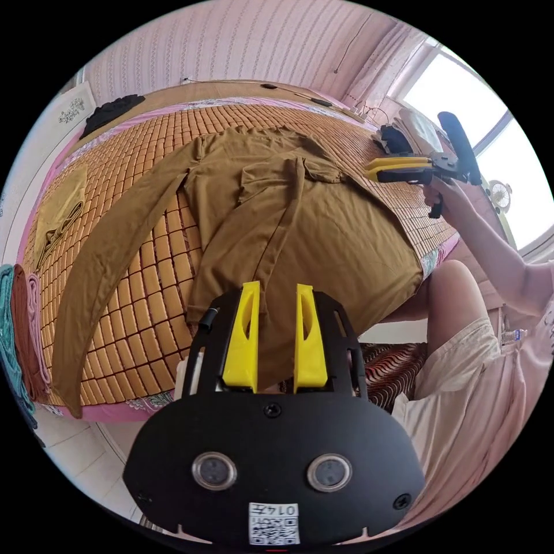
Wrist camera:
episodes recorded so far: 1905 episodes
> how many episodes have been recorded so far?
1905 episodes have been recorded so far.
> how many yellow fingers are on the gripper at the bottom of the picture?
there are two yellow fingers on it.
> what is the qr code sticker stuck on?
the black gripper body
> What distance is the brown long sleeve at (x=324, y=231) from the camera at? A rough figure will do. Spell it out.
Ten inches
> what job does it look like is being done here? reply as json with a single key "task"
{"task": "folding a brown long-sleeved garment"}
